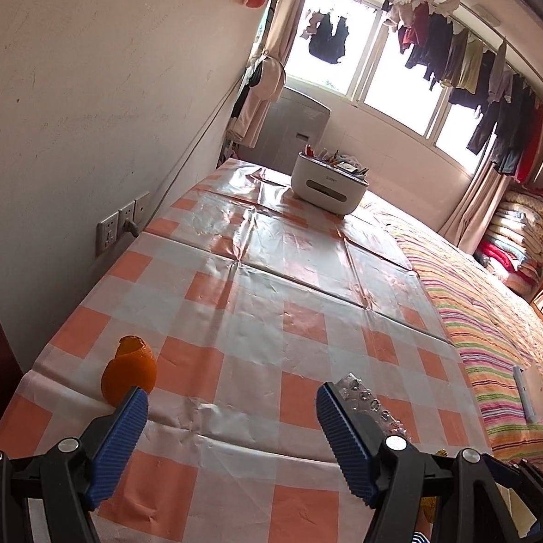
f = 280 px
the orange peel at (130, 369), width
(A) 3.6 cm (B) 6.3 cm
(A) 3.6 cm
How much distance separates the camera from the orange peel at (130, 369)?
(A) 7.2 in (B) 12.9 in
(A) 7.2 in
